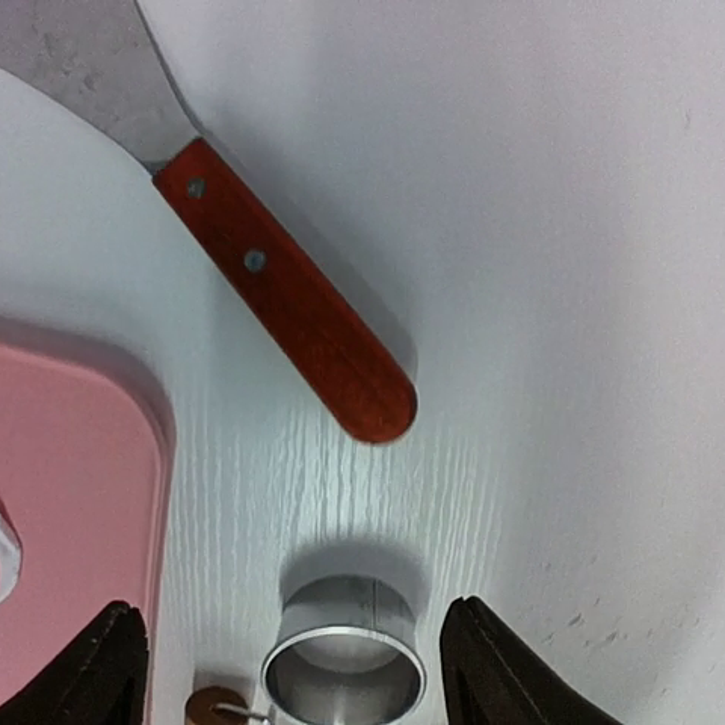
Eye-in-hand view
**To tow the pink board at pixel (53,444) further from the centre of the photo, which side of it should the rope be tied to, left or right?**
Left

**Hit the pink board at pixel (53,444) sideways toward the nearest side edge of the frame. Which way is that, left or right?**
Left

